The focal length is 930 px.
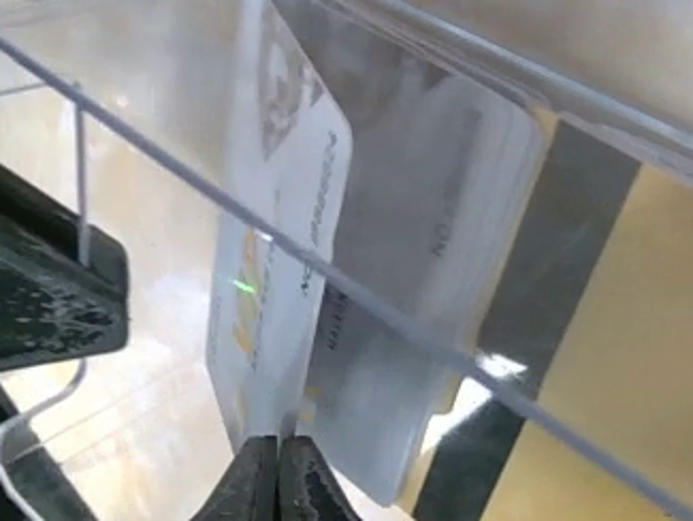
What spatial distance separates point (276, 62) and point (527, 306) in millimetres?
61

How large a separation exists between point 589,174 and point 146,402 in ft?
0.527

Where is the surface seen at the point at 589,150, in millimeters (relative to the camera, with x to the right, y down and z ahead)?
(33, -15, 128)

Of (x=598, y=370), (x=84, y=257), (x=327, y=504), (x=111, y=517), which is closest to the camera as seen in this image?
(x=327, y=504)

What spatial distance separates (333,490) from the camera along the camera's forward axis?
0.115 meters

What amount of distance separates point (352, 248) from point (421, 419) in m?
0.033

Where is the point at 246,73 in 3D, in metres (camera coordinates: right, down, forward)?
(-0.018, -0.034, 0.170)

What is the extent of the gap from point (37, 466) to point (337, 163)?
0.224 m

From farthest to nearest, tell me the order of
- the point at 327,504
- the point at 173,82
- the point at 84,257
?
the point at 173,82
the point at 84,257
the point at 327,504

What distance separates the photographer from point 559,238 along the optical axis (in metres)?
0.133

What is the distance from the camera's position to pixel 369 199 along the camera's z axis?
5.77 inches

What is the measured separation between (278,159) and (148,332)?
0.094m

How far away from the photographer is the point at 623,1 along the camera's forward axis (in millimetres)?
125

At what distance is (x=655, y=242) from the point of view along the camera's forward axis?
12.5 cm

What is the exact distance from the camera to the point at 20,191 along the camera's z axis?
15.4cm

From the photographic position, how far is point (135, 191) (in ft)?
0.718

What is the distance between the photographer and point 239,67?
171 mm

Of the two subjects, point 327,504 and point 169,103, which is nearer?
point 327,504

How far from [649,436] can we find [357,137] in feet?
0.205

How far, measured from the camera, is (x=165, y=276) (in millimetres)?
223

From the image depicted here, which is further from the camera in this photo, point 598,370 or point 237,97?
point 237,97

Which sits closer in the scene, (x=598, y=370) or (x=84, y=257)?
(x=598, y=370)

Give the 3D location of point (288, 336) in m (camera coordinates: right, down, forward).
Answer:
(-0.011, 0.014, 0.168)
